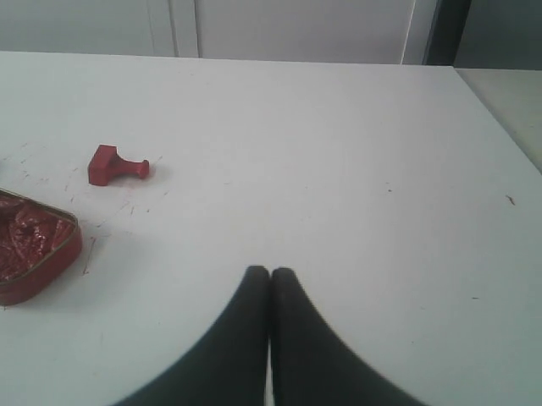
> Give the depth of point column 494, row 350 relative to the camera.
approx. 279 millimeters
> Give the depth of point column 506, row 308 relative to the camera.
approx. 307 millimeters
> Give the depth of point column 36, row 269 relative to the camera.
approx. 303 millimeters
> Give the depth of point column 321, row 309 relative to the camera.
approx. 303 millimeters
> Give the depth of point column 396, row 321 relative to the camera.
approx. 297 millimeters
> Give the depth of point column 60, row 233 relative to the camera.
approx. 332 millimeters
